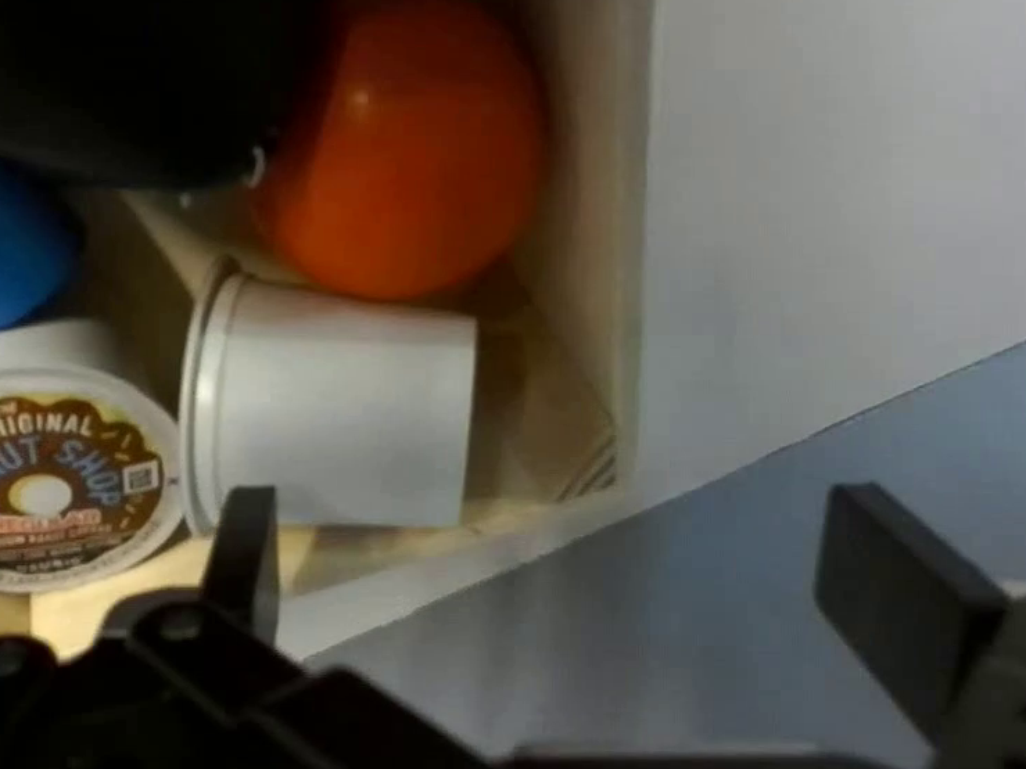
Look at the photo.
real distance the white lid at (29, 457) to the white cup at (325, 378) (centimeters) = 5
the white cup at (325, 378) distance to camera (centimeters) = 17
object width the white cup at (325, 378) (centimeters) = 5
